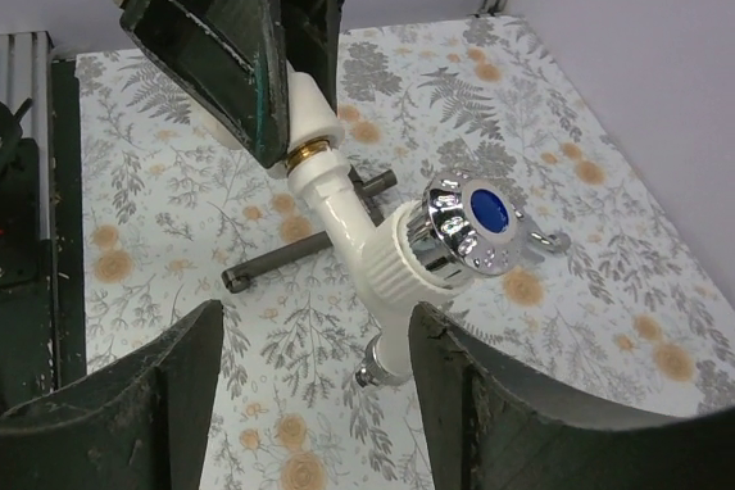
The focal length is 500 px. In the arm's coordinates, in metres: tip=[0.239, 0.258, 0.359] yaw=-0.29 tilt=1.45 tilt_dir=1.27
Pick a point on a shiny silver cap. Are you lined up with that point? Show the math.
Shiny silver cap: at (462, 240)
Spot straight below the gripper: (274, 484)
Error right in the image ~ 0.051 m
Error up in the image ~ 0.031 m
Image right, in the arm's axes = (cos(yaw), sin(yaw)) = (cos(-0.29), sin(-0.29)) = (0.958, -0.286)
Image up, in the arm's axes = (-sin(yaw), cos(yaw)) = (0.286, 0.958)
Move = error right * image right + error up * image up = 0.051 * (0.958, -0.286) + 0.031 * (0.286, 0.958) = (0.058, 0.015) m
New position = tip + move = (0.239, 0.258) + (0.058, 0.015) = (0.297, 0.273) m
Distance to move = sqrt(0.058**2 + 0.015**2) = 0.060 m
Lined up (within 0.02 m)? 0.060 >= 0.02, so no
